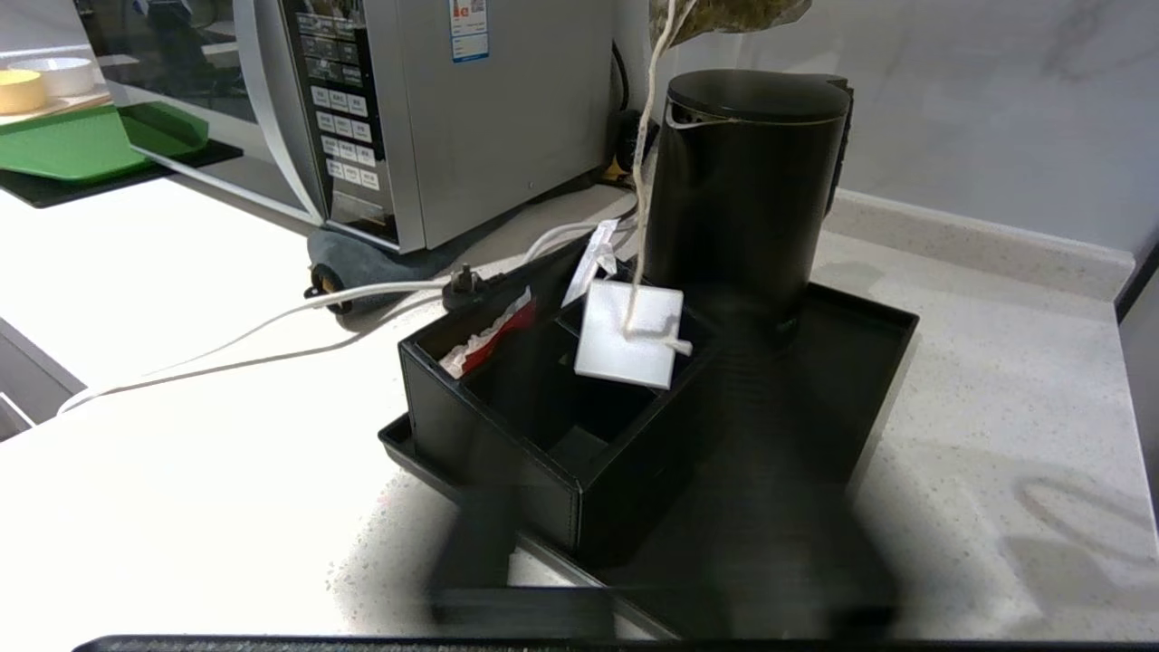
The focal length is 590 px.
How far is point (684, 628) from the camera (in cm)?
27.0
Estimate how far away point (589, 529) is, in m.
0.285
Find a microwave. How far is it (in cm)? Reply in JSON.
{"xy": [408, 111], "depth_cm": 47.1}
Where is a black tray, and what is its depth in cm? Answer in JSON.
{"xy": [830, 374], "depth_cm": 42.0}
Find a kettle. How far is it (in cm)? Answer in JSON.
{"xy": [754, 137], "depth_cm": 35.2}
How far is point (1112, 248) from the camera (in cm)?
53.2
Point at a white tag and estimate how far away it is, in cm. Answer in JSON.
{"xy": [598, 259], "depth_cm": 39.0}
